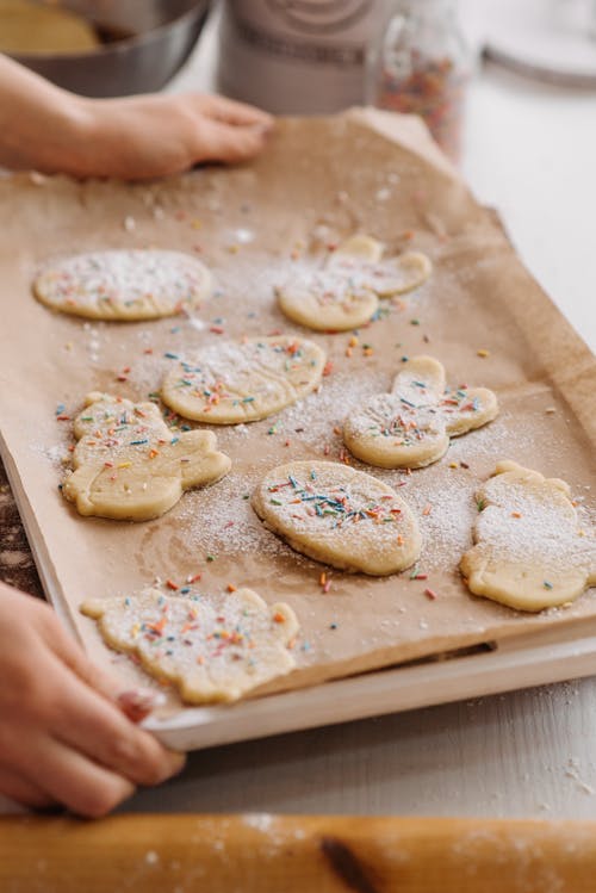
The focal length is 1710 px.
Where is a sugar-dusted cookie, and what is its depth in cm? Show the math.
Location: (200, 640)
Edges: (81, 609), (291, 655)
Size in the image = √((291 − 81)² + (655 − 609)²) = 215 px
Real size ≈ 8.0 cm
Distance from the camera = focal length × real size / size in the image = 1710 × 8.0 / 215 = 63.6 cm
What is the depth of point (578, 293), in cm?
93.4
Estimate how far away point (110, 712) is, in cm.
59.0
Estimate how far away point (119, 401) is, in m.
0.76
